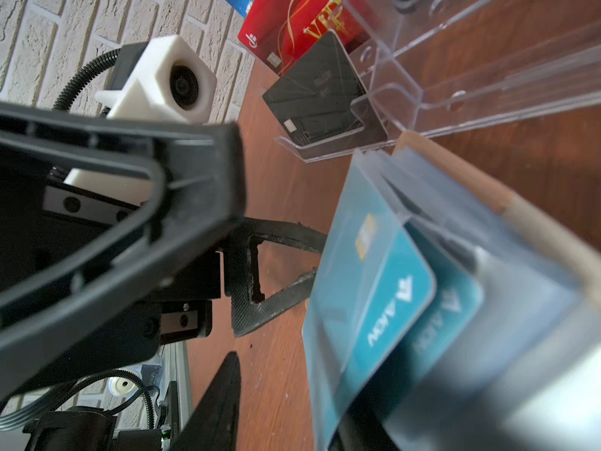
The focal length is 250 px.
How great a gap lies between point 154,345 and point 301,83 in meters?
0.143

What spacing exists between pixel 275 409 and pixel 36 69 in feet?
2.111

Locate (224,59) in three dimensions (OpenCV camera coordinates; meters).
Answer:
(-0.179, -0.362, 0.567)

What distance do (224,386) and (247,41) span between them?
0.186 metres

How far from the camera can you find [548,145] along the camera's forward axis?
8.0cm

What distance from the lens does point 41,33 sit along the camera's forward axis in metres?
0.409

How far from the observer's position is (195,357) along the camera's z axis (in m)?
0.342

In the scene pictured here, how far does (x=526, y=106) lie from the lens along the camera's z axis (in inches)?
3.37

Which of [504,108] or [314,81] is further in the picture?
[314,81]

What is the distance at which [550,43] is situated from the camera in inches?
3.33

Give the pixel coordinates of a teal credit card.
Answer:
[384, 297]

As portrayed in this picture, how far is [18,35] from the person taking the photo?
0.395 meters

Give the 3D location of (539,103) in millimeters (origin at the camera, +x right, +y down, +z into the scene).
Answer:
(73, -35, 83)

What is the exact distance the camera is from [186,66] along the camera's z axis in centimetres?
12.1

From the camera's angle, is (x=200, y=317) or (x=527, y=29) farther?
(x=200, y=317)

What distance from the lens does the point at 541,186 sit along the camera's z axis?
7.9 centimetres

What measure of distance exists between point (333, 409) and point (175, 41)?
151 mm

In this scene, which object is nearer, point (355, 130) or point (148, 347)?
point (148, 347)
